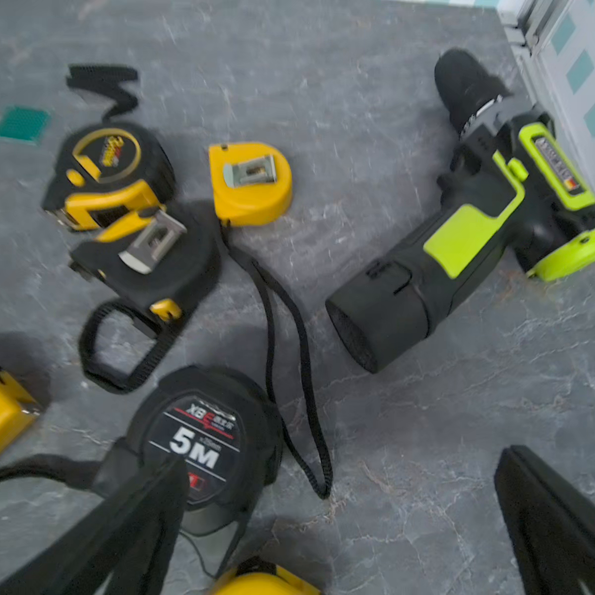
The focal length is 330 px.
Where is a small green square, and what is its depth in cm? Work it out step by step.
Pixel: (23, 122)
Opposite edges: (1, 120), (43, 128)
Size in the image = sqrt((43 - 1)^2 + (128 - 120)^2) = 43 px
Actual size ≈ 3.2 cm
Distance from the camera = focal length * actual size / size in the image = 330 * 3.2 / 43 = 24.6 cm
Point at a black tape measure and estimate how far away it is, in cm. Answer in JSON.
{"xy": [112, 178], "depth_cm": 20.0}
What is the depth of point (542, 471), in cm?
7.5
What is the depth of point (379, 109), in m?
0.296
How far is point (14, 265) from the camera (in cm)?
20.9
